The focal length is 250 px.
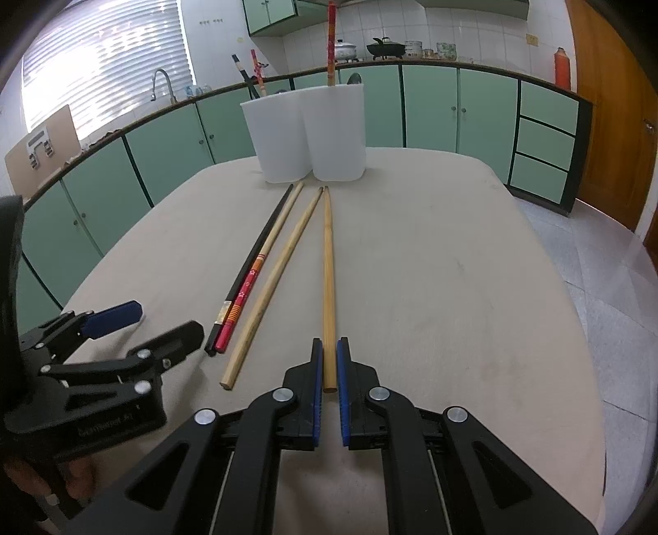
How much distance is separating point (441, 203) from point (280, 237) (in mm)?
162

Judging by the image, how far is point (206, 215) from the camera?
11.17 inches

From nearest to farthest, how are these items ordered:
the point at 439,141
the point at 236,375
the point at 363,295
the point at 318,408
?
the point at 318,408
the point at 236,375
the point at 363,295
the point at 439,141

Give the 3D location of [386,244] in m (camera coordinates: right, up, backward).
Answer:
(0.044, 0.028, -0.191)

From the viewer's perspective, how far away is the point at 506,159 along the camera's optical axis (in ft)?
3.527

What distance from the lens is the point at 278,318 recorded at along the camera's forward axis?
153 millimetres

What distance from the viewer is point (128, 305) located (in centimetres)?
15.0

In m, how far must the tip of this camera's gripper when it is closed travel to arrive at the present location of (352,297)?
0.040

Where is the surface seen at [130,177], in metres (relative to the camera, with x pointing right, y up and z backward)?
(-1.100, 0.569, -0.996)

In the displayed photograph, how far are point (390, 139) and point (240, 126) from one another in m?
1.021

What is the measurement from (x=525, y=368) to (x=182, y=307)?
0.233 m

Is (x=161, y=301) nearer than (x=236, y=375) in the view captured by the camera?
No

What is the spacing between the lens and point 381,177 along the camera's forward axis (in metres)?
0.285

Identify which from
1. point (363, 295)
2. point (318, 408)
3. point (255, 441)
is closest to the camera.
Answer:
point (255, 441)

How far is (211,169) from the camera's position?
0.455m

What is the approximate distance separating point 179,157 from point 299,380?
1.586 meters

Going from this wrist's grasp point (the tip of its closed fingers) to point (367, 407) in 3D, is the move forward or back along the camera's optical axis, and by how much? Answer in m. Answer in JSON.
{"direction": "back", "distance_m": 0.055}

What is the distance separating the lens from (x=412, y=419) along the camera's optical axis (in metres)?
0.063

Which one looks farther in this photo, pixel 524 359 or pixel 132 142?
pixel 132 142

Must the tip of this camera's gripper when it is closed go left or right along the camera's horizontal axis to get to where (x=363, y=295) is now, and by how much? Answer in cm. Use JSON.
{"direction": "right", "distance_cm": 2.0}

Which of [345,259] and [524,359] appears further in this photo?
[345,259]

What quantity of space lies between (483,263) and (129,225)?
1.608 m

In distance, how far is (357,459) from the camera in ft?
0.291

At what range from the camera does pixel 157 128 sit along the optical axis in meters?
0.977

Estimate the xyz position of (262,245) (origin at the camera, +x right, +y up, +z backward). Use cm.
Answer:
(-5.7, 3.0, -21.3)

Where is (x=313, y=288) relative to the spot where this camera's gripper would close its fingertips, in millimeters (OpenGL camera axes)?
(-12, 31, -38)

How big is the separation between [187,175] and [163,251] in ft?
4.489
